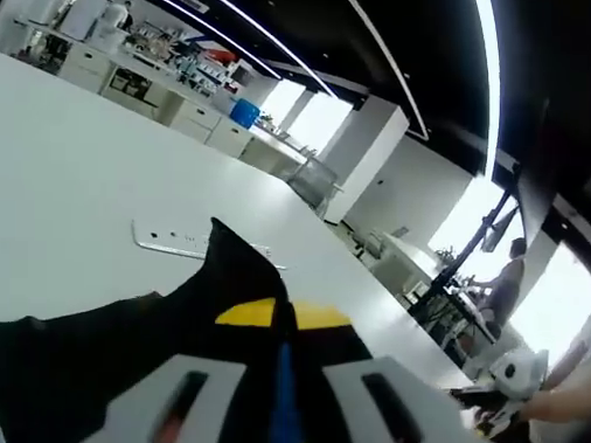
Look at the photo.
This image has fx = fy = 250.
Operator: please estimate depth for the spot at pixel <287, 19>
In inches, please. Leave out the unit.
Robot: 131.2
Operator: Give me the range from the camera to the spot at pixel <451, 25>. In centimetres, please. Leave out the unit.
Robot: 153.1
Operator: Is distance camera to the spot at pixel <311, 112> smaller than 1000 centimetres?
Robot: yes
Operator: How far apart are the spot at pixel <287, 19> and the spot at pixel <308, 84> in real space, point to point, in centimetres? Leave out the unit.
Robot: 220.8
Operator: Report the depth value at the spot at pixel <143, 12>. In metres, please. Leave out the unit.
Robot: 3.163
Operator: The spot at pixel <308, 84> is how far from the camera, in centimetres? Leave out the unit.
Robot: 548.1
